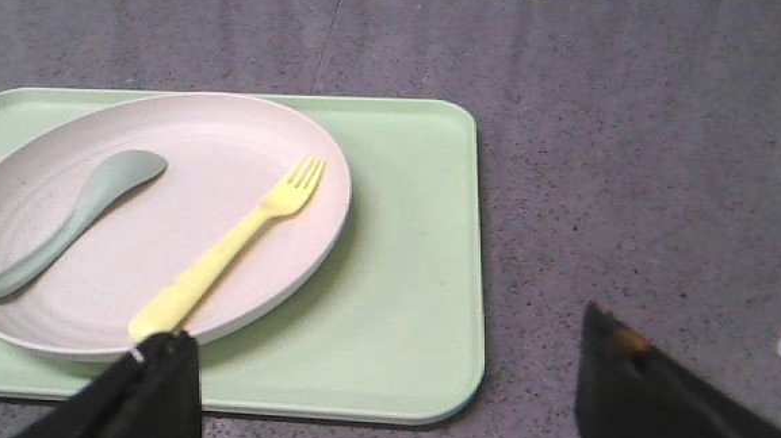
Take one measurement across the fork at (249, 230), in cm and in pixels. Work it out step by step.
Physical size ≈ 15.8 cm
Opposite edges: (136, 339), (324, 160)
Apparent size = √((324 − 136)² + (339 − 160)²) = 260 px
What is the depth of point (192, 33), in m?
0.623
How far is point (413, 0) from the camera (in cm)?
66.6
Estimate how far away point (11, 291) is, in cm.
36.2
